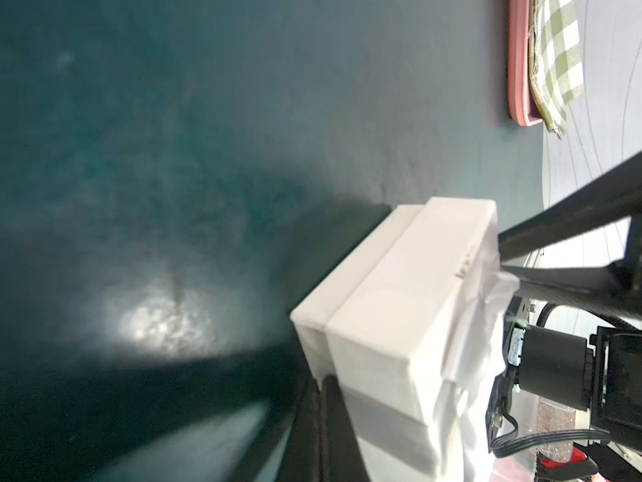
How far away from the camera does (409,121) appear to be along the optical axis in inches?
5.42

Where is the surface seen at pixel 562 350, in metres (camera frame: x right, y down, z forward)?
(0.223, 0.094, 0.291)

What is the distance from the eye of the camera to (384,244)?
0.111 metres

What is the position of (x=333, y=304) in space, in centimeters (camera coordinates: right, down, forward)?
(0.4, 1.7, 9.1)

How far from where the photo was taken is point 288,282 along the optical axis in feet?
0.299

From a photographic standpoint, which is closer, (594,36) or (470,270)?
(470,270)

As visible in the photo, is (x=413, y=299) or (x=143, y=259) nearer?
(x=143, y=259)

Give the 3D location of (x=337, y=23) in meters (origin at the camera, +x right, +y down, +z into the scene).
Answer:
(0.005, -0.065, 0.096)

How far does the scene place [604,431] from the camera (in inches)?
10.76

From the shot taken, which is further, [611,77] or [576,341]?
[611,77]

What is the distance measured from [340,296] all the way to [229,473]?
0.167 feet

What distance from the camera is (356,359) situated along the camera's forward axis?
81 millimetres

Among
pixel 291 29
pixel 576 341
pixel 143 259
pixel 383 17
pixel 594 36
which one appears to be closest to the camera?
pixel 143 259

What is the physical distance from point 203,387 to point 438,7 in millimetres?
184

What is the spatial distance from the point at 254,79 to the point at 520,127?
34.6 centimetres

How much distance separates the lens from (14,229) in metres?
0.047

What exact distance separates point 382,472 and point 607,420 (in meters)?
0.292

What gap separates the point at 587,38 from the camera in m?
0.421

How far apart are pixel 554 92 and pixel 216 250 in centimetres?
46.2

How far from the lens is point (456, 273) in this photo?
0.090 meters

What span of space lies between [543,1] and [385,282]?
0.400 metres

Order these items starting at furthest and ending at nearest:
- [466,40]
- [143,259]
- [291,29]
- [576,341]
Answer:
[576,341], [466,40], [291,29], [143,259]

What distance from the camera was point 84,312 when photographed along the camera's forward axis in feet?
0.179
